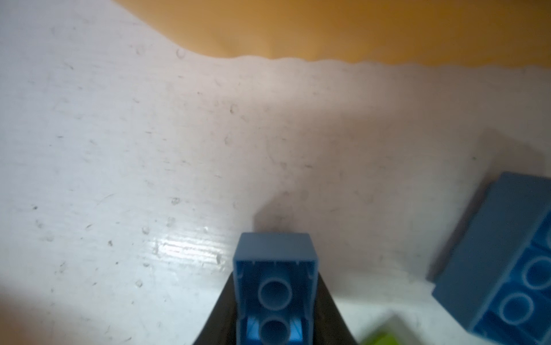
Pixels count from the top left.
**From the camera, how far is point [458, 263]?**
I'd estimate 4 inches.

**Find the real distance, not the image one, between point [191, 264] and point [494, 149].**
Looks like 6 inches.

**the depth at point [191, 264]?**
Close to 4 inches.

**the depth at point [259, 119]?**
Maybe 3 inches.

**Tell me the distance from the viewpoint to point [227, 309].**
3 inches or so.

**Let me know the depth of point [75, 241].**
It's about 4 inches away.

